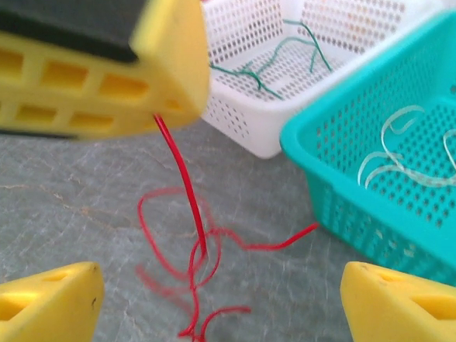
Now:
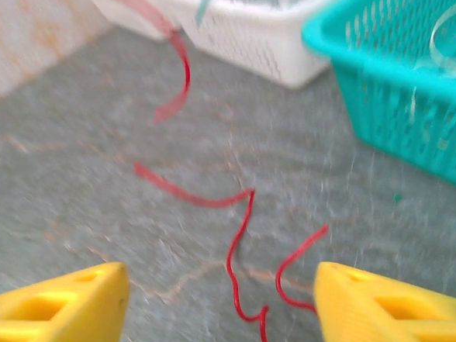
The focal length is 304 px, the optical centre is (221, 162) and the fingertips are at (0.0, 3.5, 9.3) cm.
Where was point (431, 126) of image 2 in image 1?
[381, 237]
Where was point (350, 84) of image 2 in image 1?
[316, 186]
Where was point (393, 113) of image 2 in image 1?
[350, 217]
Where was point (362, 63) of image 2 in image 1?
[330, 185]
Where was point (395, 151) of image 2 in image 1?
[349, 241]
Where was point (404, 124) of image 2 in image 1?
[359, 227]
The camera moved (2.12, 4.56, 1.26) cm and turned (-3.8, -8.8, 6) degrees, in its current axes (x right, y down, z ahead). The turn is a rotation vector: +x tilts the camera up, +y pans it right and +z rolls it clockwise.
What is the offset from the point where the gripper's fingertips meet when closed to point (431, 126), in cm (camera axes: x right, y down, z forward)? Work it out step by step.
In image 1: (381, 237)
Lens distortion: small
With the camera's turn undone = (381, 237) rotated by (3.8, 8.8, -6) degrees = (451, 201)
Parallax in y = 201 - 126 = 75 px
Pixels from centre = 201 - 162 = 39 px
Depth = (focal length * move down - pixels from centre * move ahead) / parallax = (304 * 4.56 - 39 * 1.26) / 75 = (1386.24 - 49.14) / 75 = 1337.1 / 75 = 17.8 cm
Right of the camera = (x - centre x) * depth / focal length = (431 - 221) * 17.8 / 304 = 12.3 cm
Down from the camera = (y - centre y) * depth / focal length = (126 - 162) * 17.8 / 304 = -2.1 cm
From the fingertips = (right, down, depth) - fingertips = (12.3, -2.1, 17.8) - (0.0, 3.5, 9.3) = (12.3, -5.6, 8.5) cm
Would the fingertips close on that exact spot? no
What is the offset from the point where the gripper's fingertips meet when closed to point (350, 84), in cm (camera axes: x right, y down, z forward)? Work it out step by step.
In image 1: (316, 186)
Lens distortion: small
With the camera's turn undone = (316, 186) rotated by (3.8, 8.8, -6) degrees = (371, 153)
Parallax in y = 153 - 84 = 69 px
Pixels from centre = 153 - 162 = -9 px
Depth = (focal length * move down - pixels from centre * move ahead) / parallax = (304 * 4.56 - (-9) * 1.26) / 69 = (1386.24 - (-11.34)) / 69 = 1397.58 / 69 = 20.3 cm
Right of the camera = (x - centre x) * depth / focal length = (350 - 221) * 20.3 / 304 = 8.6 cm
Down from the camera = (y - centre y) * depth / focal length = (84 - 162) * 20.3 / 304 = -5.2 cm
From the fingertips = (right, down, depth) - fingertips = (8.6, -5.2, 20.3) - (0.0, 3.5, 9.3) = (8.6, -8.7, 11.0) cm
Would the fingertips close on that exact spot? no
